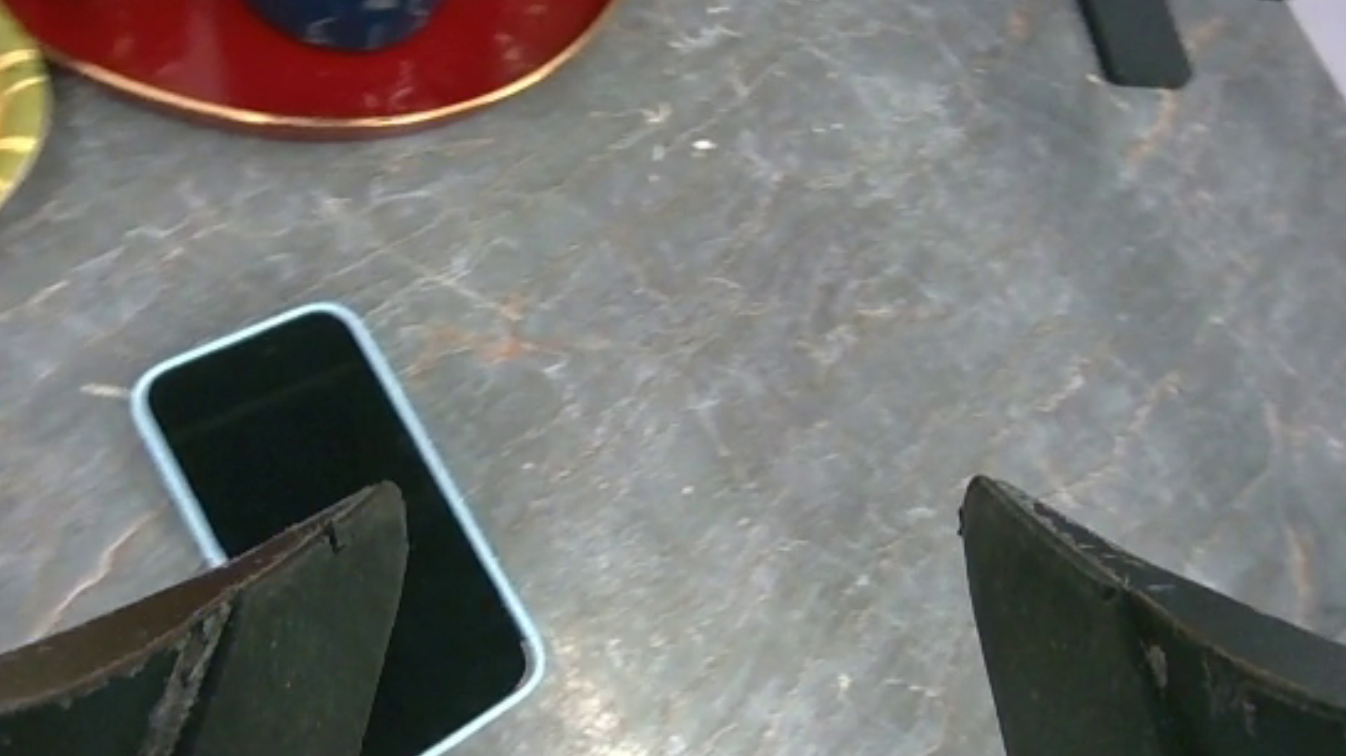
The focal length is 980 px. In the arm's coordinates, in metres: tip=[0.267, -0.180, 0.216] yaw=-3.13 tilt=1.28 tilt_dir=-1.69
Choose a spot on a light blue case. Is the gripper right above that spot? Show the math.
Light blue case: pixel (147, 427)
Spot straight below the gripper: (462, 640)
Offset right in the picture ≈ -0.101 m
Offset up in the picture ≈ 0.059 m
Picture right, in the arm's axes = (cos(yaw), sin(yaw)) = (cos(-3.13), sin(-3.13)) = (-1.000, -0.012)
Picture up, in the arm's axes = (-sin(yaw), cos(yaw)) = (0.012, -1.000)
Move = offset right × picture right + offset up × picture up = -0.101 × (-1.000, -0.012) + 0.059 × (0.012, -1.000) = (0.102, -0.058) m
Target = tip + move = (0.267, -0.180) + (0.102, -0.058) = (0.369, -0.238) m
Distance to move = √(0.102² + (-0.058)²) = 0.117 m
Lined up (within 0.02 m)? 0.117 ≥ 0.02, so no
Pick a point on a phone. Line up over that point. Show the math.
Phone: pixel (286, 415)
Spot straight below the gripper: (462, 640)
Offset right in the picture ≈ -0.062 m
Offset up in the picture ≈ 0.069 m
Picture right, in the arm's axes = (cos(yaw), sin(yaw)) = (cos(-3.13), sin(-3.13)) = (-1.000, -0.012)
Picture up, in the arm's axes = (-sin(yaw), cos(yaw)) = (0.012, -1.000)
Move = offset right × picture right + offset up × picture up = -0.062 × (-1.000, -0.012) + 0.069 × (0.012, -1.000) = (0.063, -0.068) m
Target = tip + move = (0.267, -0.180) + (0.063, -0.068) = (0.330, -0.248) m
Distance to move = √(0.063² + (-0.068)²) = 0.093 m
Lined up before moving (within 0.02 m)? 0.093 ≥ 0.02, so no
